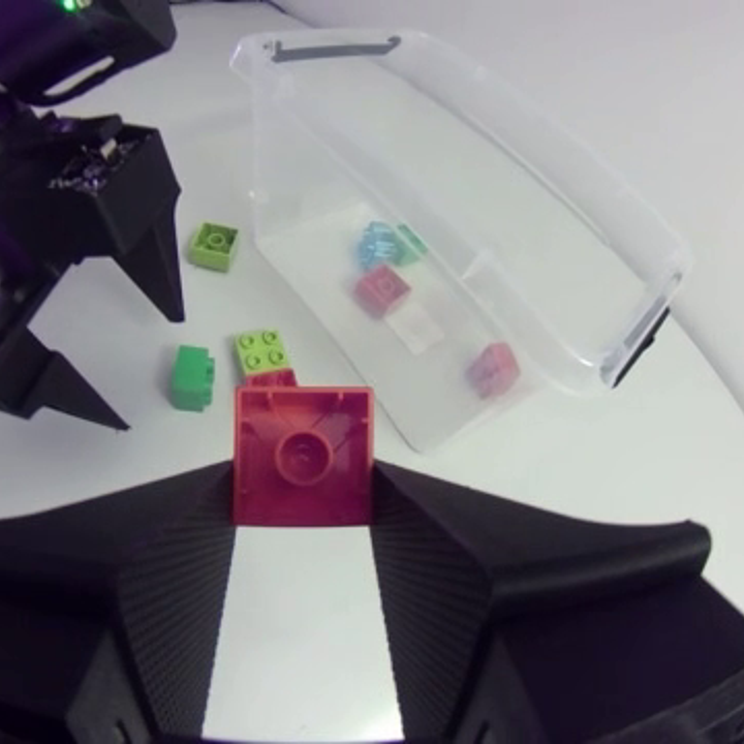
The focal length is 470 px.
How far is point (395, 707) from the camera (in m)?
0.221
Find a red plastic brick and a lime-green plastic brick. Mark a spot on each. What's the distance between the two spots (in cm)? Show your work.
Red plastic brick: at (302, 457), depth ≈ 9.9 cm
Lime-green plastic brick: at (211, 251), depth ≈ 35.1 cm
Difference in the image plane ≈ 12.3 cm
Depth difference = 35.1 - 9.9 = 25.2 cm
Distance = sqrt(difference in the image plane^2 + depth difference^2) = sqrt(12.3^2 + 25.2^2) = 28.0 cm
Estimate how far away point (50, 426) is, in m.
0.277
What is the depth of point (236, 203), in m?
0.417
